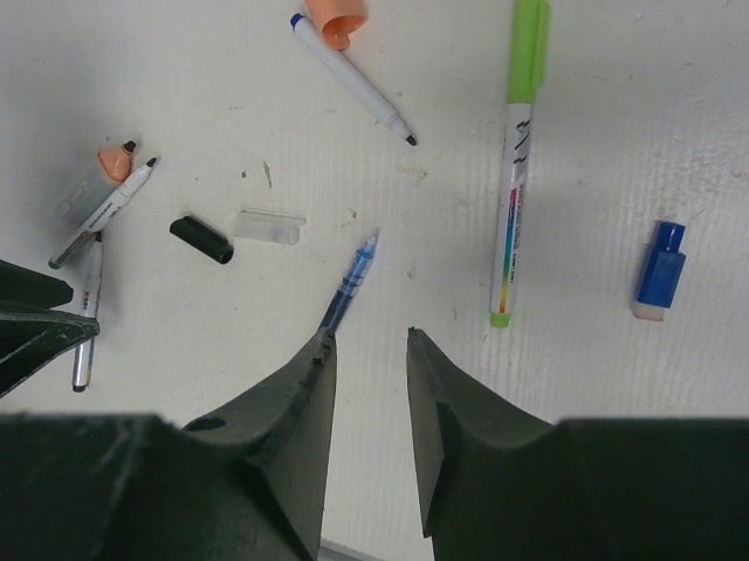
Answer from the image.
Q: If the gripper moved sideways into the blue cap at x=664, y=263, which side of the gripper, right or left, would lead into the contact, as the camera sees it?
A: Right
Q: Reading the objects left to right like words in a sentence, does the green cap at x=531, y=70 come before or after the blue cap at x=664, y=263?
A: Before
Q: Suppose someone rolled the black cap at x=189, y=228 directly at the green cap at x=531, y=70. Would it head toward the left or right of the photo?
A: Right
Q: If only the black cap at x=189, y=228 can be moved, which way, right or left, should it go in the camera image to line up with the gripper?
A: Right
